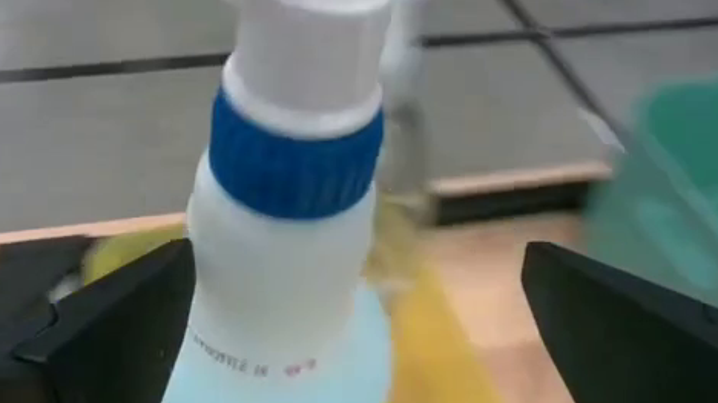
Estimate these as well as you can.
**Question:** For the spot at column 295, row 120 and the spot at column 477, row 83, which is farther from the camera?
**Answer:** the spot at column 477, row 83

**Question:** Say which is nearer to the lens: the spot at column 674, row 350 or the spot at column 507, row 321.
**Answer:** the spot at column 674, row 350

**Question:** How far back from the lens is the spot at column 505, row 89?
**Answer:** around 1.951 m

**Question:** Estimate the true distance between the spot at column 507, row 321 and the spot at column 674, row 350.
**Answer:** around 0.285 m

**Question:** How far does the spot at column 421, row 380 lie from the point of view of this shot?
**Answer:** around 0.304 m

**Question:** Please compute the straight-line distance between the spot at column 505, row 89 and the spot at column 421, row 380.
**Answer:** around 1.811 m

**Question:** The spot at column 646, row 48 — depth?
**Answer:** around 2.191 m

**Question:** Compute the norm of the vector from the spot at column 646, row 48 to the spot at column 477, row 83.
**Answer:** around 0.827 m

